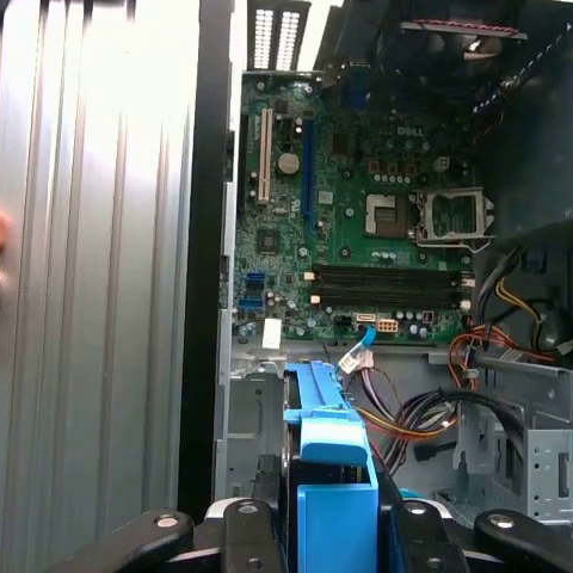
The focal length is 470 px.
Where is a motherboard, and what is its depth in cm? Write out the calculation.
Position in the image: (363, 209)
Edge pixels: (358, 331), (368, 106)
Apparent size = √((368 - 358)² + (331 - 106)²) = 225 px
Real size ≈ 21.6 cm
Depth = focal length · real size / apparent size = 470 · 21.6 / 225 = 45.1 cm
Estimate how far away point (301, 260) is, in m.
0.438
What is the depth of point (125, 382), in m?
0.435
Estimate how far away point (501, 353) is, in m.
0.411
